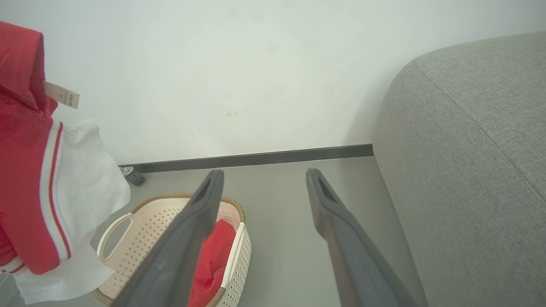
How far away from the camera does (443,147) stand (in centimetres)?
26.3

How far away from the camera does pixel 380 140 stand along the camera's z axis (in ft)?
1.54

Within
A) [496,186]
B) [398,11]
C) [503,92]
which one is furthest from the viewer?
[398,11]

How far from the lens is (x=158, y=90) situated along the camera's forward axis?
0.57m

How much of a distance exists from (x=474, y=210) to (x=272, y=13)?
0.47 m

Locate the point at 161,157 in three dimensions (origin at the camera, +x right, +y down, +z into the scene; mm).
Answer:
(-422, -44, 778)

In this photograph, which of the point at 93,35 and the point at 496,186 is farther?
the point at 93,35

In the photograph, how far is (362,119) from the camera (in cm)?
57.2

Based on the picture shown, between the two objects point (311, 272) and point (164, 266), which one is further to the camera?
point (311, 272)

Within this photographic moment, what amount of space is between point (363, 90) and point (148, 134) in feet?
2.22

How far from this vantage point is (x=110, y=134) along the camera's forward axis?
71.9 centimetres

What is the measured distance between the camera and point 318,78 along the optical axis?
0.50 meters

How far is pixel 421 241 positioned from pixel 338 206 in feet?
1.03

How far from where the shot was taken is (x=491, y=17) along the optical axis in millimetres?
366

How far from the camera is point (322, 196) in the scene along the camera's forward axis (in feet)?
0.30

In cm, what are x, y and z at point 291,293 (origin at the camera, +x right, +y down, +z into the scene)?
(4.0, 27.2, 44.9)

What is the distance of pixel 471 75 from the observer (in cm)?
27.2

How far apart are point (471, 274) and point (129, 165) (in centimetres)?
101.2

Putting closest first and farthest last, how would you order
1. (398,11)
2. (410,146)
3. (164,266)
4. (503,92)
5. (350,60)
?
1. (164,266)
2. (503,92)
3. (410,146)
4. (398,11)
5. (350,60)

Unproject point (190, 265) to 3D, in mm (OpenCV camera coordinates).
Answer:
(-29, 34, 72)

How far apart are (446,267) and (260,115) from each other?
0.51m

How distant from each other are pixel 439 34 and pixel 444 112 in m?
0.26

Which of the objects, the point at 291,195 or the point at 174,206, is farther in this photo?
the point at 291,195
